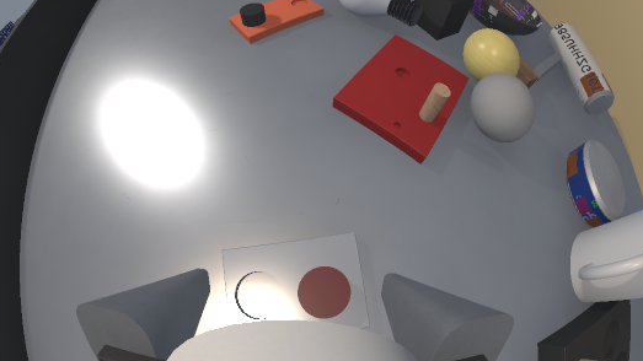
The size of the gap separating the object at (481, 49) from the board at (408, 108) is 6mm.
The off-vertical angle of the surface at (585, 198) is 0 deg.
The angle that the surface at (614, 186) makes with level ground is 0 deg.
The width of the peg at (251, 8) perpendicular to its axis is 24mm.
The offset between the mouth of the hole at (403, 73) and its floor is 4mm.
